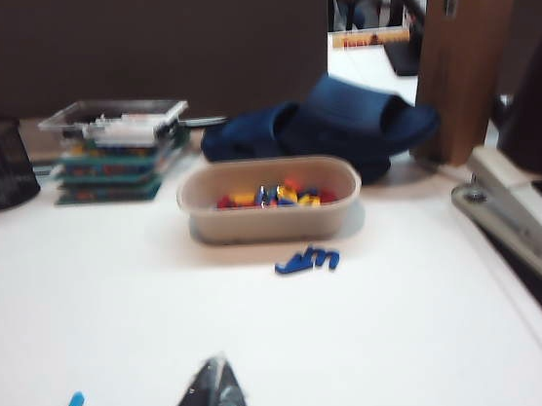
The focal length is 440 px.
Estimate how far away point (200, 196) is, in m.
0.507
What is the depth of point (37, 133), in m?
0.729
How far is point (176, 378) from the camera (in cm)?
32.4
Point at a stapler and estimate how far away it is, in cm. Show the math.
Pixel: (517, 217)
Edges: (501, 239), (539, 192)
Apparent span = √((539 − 501)² + (239 − 192)²) = 60 px
Physical span ≈ 5.4 cm
Depth = focal length × physical span ÷ apparent span = 440 × 5.4 ÷ 60 = 39.6 cm
